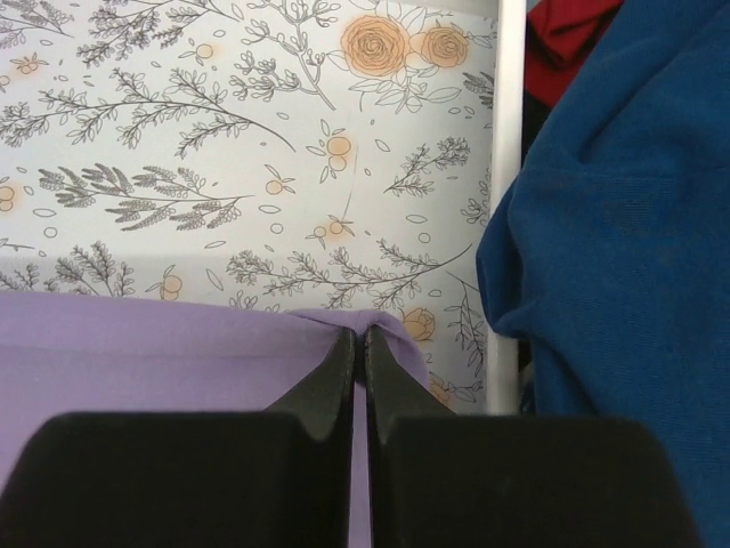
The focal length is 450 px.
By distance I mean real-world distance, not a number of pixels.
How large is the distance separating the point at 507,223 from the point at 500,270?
0.015 m

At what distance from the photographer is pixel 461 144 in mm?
253

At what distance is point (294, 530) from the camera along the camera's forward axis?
1.67 inches

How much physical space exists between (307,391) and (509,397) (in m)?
0.081

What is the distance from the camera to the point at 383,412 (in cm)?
7.8

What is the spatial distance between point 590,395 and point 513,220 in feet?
0.168

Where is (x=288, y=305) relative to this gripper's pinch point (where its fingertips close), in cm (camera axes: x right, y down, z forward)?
(-3.9, -0.5, 8.4)

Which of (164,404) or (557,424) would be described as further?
(164,404)

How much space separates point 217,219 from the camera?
0.779ft

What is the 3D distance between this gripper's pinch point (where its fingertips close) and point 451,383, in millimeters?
101

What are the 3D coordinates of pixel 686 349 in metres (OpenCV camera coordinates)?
(0.078, 0.017, 0.108)

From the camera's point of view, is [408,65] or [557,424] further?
[408,65]

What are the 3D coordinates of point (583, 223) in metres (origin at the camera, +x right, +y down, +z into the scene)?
(0.060, -0.015, 0.123)

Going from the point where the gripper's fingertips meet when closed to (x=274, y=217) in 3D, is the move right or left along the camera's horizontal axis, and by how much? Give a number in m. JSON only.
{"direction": "left", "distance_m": 0.047}

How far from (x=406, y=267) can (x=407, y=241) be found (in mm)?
14

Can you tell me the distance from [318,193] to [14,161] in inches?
6.39

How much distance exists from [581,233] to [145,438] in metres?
0.118

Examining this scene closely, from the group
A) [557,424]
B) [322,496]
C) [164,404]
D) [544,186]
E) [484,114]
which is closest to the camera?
[557,424]

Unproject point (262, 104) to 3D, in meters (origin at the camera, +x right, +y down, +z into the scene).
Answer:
(-0.057, -0.097, 0.249)

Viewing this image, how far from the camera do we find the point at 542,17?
7.03 inches

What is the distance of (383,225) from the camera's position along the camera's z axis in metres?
0.243

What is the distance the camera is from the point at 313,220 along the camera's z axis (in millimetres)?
241

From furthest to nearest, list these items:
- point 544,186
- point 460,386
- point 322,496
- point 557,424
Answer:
point 460,386 → point 544,186 → point 322,496 → point 557,424

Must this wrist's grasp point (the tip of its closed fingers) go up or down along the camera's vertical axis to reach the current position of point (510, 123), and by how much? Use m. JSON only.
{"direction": "up", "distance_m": 0.075}

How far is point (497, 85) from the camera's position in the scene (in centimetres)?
16.5

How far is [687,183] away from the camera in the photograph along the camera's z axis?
0.117m

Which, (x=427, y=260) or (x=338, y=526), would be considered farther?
(x=427, y=260)
